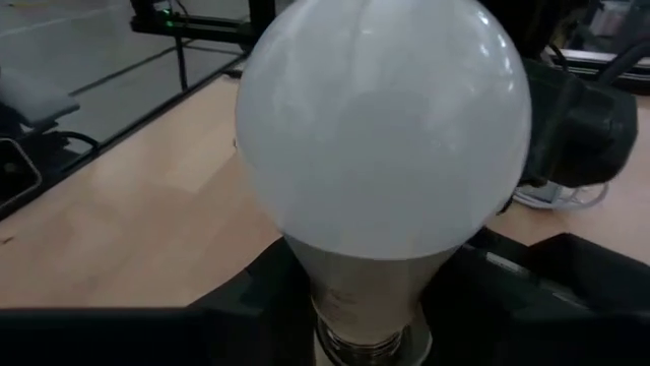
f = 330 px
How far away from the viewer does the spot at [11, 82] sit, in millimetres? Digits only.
598

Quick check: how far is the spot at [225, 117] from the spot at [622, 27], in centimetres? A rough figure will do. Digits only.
222

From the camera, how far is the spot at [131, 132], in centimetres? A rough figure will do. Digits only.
35

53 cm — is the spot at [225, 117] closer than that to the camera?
Yes

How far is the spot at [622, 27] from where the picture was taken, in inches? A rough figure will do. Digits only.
67

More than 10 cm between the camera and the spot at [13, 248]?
Yes

